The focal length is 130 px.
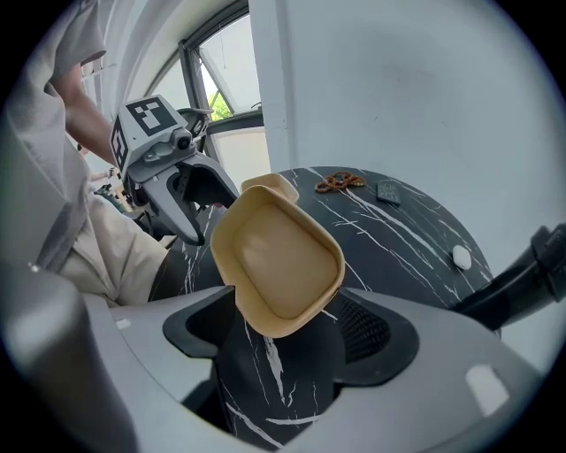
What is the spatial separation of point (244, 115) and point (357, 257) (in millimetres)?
1064

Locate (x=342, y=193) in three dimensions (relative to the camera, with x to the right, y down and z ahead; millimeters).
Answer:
(160, -85, 349)

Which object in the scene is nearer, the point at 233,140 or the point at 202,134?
the point at 202,134

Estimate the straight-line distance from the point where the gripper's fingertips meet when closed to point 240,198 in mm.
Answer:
126

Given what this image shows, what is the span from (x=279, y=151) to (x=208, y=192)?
17.20 inches

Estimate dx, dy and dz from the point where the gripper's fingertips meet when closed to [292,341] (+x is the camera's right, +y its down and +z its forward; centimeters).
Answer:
(1.6, 9.6, 3.0)

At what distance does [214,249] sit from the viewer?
0.173m

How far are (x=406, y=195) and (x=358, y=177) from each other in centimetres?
16.2

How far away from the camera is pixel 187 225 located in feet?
0.400

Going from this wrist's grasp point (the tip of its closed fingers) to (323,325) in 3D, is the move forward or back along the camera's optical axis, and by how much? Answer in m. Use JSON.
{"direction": "forward", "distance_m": 0.040}

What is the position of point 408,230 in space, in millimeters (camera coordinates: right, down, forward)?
(273, 15, 234)

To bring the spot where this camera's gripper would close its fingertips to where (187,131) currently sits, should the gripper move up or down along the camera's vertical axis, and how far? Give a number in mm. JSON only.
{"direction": "up", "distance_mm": 175}

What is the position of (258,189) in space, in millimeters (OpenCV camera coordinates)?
(-36, -47, 177)

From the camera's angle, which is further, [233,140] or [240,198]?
[233,140]

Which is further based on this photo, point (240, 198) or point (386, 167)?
point (386, 167)

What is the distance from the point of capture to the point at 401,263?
0.616 ft

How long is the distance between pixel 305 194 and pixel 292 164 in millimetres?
275

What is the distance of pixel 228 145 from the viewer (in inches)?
41.59

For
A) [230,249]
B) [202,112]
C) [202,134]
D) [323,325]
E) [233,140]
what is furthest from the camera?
[233,140]

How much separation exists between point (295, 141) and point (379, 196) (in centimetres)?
39.8

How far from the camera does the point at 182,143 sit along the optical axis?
13.1cm

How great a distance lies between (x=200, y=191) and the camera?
0.651 ft

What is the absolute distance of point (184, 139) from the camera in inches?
5.08

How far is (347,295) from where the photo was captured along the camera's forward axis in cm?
7.1

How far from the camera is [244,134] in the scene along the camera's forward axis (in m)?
0.892

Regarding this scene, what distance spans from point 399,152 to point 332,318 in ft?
1.731

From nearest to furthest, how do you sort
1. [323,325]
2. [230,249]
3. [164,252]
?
[323,325] → [230,249] → [164,252]
